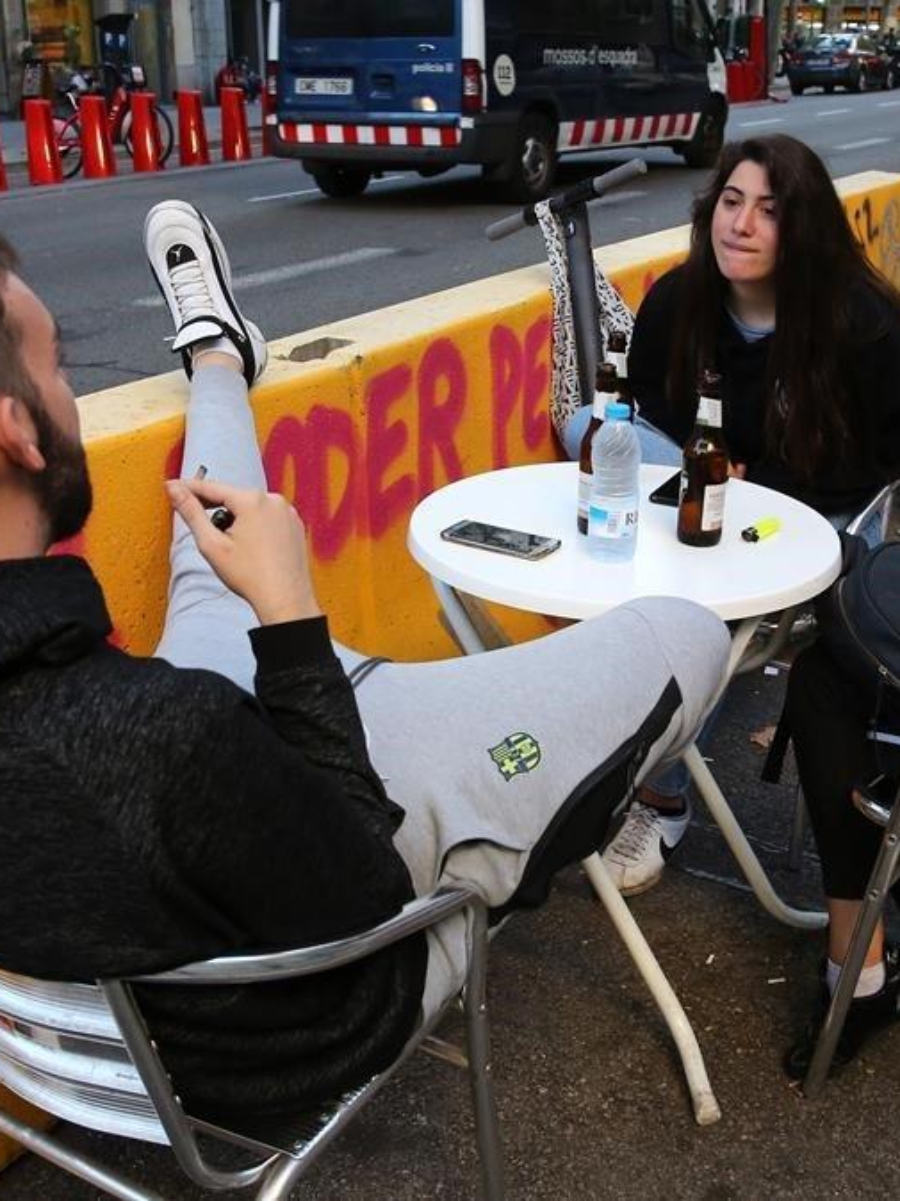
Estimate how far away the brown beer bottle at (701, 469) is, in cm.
264.5
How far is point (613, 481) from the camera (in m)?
2.574
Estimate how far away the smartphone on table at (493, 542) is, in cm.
262.3
